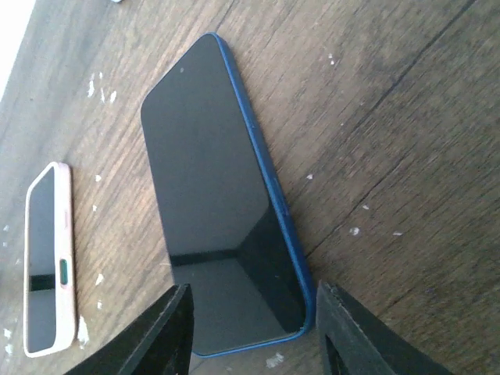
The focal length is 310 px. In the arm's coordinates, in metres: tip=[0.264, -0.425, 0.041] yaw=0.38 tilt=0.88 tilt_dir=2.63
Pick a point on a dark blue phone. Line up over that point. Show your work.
Dark blue phone: pixel (233, 245)
Going straight down, the gripper lands at: (289, 294)
Offset right in the picture ~ -0.026 m
Offset up in the picture ~ 0.018 m
Picture right, in the arm's axes = (cos(yaw), sin(yaw)) = (cos(0.38), sin(0.38)) = (0.929, 0.371)
Picture up, in the arm's axes = (-sin(yaw), cos(yaw)) = (-0.371, 0.929)
Move = offset right * picture right + offset up * picture up = -0.026 * (0.929, 0.371) + 0.018 * (-0.371, 0.929) = (-0.031, 0.007) m
Goal = tip + move = (0.264, -0.425) + (-0.031, 0.007) = (0.233, -0.418) m
Distance to move = sqrt((-0.031)**2 + 0.007**2) = 0.032 m
Lined up before moving (within 0.02 m)? 0.032 >= 0.02, so no
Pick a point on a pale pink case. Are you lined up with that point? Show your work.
Pale pink case: pixel (63, 220)
Going straight down, the gripper lands at: (289, 294)
Offset right in the picture ~ -0.205 m
Offset up in the picture ~ 0.042 m
Picture right, in the arm's axes = (cos(yaw), sin(yaw)) = (cos(0.38), sin(0.38)) = (0.929, 0.371)
Picture up, in the arm's axes = (-sin(yaw), cos(yaw)) = (-0.371, 0.929)
Move = offset right * picture right + offset up * picture up = -0.205 * (0.929, 0.371) + 0.042 * (-0.371, 0.929) = (-0.206, -0.037) m
Goal = tip + move = (0.264, -0.425) + (-0.206, -0.037) = (0.058, -0.462) m
Distance to move = sqrt((-0.206)**2 + (-0.037)**2) = 0.209 m
Lined up (within 0.02 m)? 0.209 >= 0.02, so no
